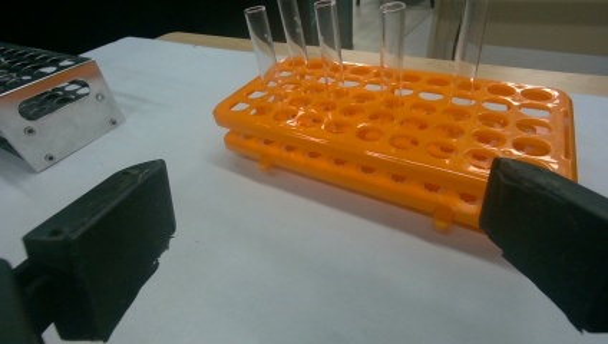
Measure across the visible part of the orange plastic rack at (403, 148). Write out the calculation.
Real span ≈ 23.6 cm
Opposite edges: (217, 122), (575, 168)
Apparent span = √((575 - 217)² + (168 - 122)²) = 361 px
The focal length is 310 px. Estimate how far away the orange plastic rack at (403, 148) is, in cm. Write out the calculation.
Depth = focal length · real span / apparent span = 310 · 23.6 / 361 = 20.3 cm
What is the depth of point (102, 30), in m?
0.82
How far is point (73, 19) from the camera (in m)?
0.76
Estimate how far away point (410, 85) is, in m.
0.25
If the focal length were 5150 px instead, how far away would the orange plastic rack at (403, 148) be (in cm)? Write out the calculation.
Depth = focal length · real span / apparent span = 5150 · 23.6 / 361 = 336.7 cm
